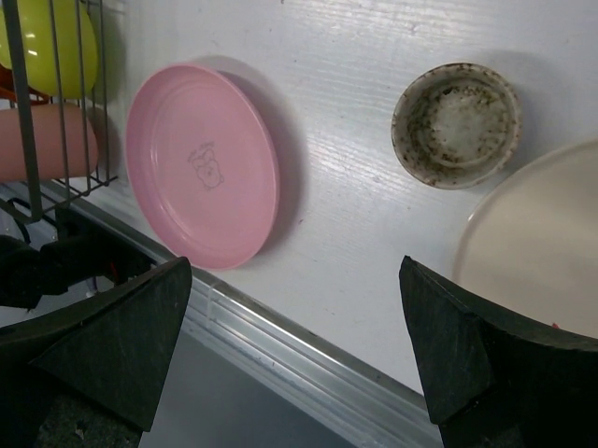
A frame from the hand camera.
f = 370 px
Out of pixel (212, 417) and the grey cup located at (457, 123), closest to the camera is the grey cup located at (457, 123).
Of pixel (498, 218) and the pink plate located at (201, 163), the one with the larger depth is the pink plate located at (201, 163).
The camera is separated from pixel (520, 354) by 6.4 centimeters.
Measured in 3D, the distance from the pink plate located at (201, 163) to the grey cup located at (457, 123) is 24.4 centimeters.
